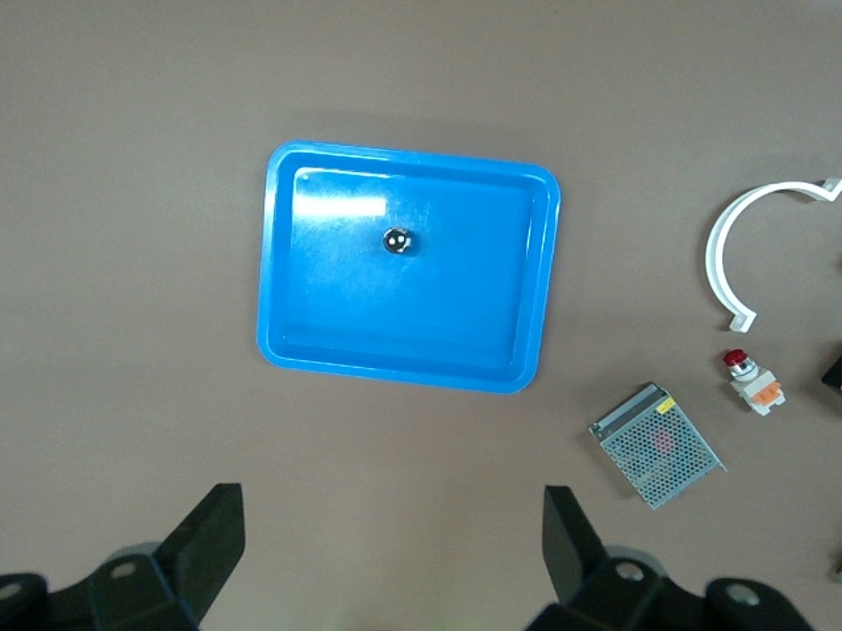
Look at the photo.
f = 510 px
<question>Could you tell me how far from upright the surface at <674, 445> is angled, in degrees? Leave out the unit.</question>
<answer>86</answer>
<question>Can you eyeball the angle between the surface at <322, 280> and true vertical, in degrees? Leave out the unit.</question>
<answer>90</answer>
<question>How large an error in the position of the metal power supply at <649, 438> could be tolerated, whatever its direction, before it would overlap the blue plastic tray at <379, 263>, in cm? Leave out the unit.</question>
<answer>10.0</answer>
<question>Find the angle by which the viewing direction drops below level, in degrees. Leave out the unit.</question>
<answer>82</answer>
